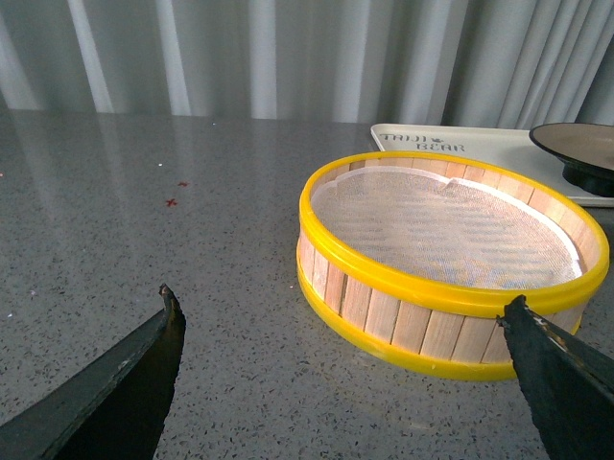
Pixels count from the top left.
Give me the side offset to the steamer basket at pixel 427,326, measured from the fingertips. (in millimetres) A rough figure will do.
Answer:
60 mm to the right, approximately.
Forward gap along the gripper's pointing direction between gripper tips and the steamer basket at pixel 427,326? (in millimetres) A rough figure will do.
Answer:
Something like 84 mm.
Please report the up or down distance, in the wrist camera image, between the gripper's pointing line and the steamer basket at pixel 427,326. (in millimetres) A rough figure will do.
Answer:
83 mm down in the wrist view.
